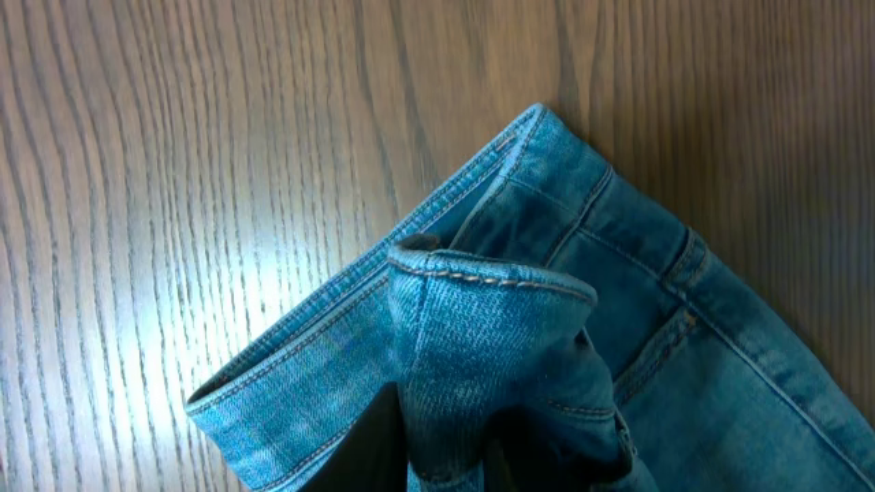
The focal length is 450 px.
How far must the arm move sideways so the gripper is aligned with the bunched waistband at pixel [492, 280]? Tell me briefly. Maybe 0.9 centimeters to the right.
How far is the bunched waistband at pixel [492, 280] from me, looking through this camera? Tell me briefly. The camera is 7.3 centimeters from the bunched waistband at pixel [492, 280].
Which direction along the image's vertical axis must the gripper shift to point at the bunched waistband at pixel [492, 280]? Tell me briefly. Shift up.
